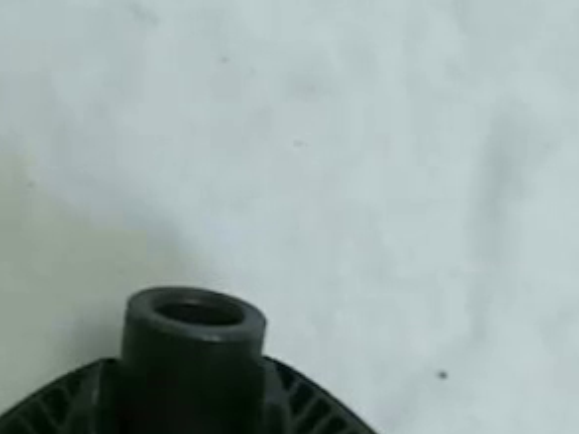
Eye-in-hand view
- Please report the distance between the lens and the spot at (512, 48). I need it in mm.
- Looks like 135 mm.
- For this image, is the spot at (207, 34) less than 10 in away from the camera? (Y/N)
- Y
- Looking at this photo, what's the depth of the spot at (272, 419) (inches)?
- The depth is 4.6 in.
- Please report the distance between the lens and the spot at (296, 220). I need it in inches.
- Somewhere near 5.3 in.
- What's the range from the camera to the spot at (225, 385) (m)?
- Depth: 0.116 m.
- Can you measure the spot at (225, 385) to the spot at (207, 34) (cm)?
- Somewhere around 5.0 cm.
